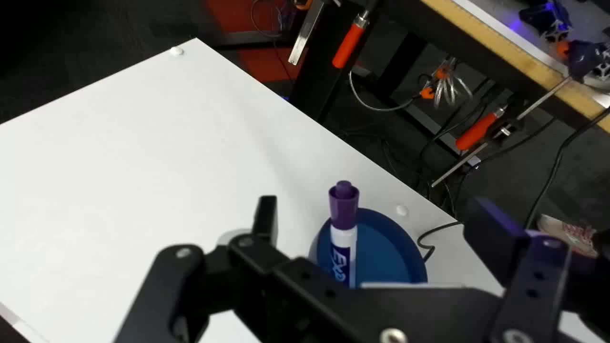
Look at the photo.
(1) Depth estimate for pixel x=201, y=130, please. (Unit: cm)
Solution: 33.3 centimeters.
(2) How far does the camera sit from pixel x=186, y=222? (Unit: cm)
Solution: 27.5 centimeters.
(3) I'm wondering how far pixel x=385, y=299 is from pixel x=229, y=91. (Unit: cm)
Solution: 33.0 centimeters.
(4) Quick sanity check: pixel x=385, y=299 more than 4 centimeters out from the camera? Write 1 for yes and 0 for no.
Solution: 1
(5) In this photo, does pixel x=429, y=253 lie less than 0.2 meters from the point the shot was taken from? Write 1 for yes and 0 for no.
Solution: 0
